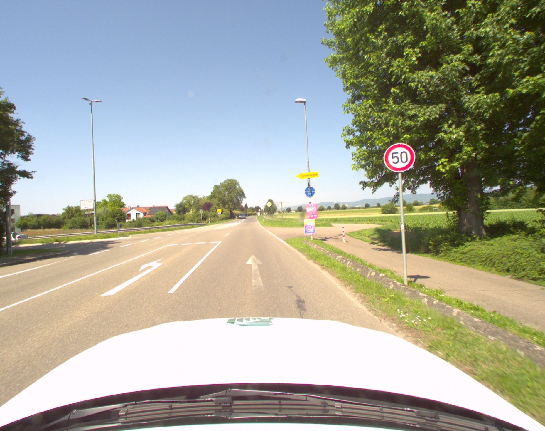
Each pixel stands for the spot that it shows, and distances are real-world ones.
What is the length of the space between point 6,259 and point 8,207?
3574mm

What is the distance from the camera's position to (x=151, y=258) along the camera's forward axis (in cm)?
1013

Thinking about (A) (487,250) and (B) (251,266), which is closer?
(B) (251,266)

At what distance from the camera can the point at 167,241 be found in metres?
18.2

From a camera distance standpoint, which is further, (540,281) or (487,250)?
(487,250)

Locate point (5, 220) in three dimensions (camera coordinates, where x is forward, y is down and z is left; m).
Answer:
(15.21, 0.29, 15.64)

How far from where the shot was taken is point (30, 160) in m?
18.3

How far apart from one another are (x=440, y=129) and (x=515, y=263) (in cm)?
437

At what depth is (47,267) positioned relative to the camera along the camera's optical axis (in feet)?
32.6

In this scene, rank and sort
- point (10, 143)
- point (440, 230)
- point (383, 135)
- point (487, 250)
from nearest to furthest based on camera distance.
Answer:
point (487, 250) → point (383, 135) → point (440, 230) → point (10, 143)

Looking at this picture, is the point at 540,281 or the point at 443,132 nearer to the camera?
the point at 540,281

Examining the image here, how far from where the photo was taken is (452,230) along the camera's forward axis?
1196cm

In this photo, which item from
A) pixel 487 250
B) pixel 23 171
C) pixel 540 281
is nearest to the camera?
pixel 540 281

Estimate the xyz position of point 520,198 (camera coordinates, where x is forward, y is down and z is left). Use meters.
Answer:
(14.25, -0.78, -11.28)

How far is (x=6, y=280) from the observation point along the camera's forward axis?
774cm

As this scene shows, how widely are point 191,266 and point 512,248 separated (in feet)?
30.3

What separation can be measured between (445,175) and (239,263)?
296 inches

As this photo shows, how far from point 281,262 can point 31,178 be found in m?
18.5

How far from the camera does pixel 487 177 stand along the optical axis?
36.9 ft

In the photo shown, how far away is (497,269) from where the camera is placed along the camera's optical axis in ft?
28.6

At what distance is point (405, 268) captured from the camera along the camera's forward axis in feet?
30.1

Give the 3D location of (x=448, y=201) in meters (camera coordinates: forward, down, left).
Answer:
(12.03, -0.55, -6.90)

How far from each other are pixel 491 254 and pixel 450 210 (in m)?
3.68
